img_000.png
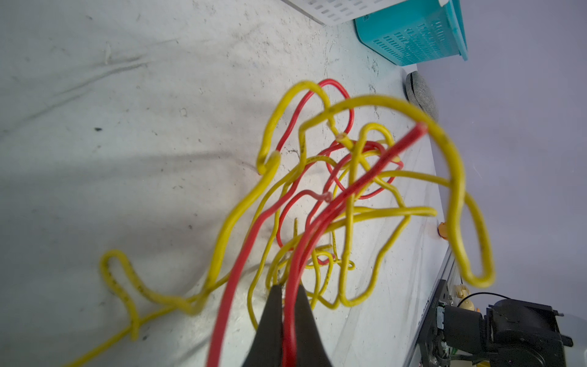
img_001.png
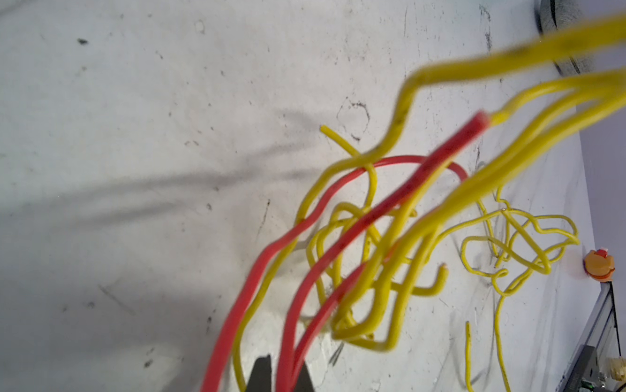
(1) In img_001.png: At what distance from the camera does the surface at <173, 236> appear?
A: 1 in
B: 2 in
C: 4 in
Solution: C
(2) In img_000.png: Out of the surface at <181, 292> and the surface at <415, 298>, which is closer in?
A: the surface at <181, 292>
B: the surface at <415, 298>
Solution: A
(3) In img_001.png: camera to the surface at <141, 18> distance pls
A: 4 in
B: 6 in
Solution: A
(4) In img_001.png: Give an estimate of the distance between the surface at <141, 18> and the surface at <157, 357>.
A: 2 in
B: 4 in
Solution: B
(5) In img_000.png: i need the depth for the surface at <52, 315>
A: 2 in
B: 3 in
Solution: B
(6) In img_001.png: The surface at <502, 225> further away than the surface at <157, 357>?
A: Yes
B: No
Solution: A
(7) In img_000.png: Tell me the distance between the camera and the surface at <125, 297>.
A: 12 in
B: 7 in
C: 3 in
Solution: C
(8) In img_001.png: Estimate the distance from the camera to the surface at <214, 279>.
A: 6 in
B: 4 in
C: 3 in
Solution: B
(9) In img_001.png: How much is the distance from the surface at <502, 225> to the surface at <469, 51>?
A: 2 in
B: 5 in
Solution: B
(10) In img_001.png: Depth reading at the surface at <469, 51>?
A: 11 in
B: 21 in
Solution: A
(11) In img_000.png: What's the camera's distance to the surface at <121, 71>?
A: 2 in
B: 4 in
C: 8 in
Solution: B
